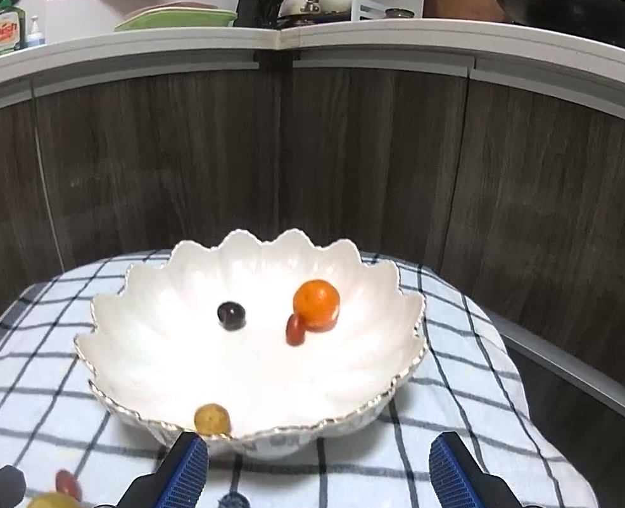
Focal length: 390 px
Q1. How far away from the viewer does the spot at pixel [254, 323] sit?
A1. Roughly 38.2 cm.

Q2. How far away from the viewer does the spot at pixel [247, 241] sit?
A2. Roughly 42.9 cm.

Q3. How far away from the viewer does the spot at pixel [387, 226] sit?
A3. Roughly 61.2 cm.

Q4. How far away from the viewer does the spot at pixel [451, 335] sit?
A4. Roughly 37.4 cm.

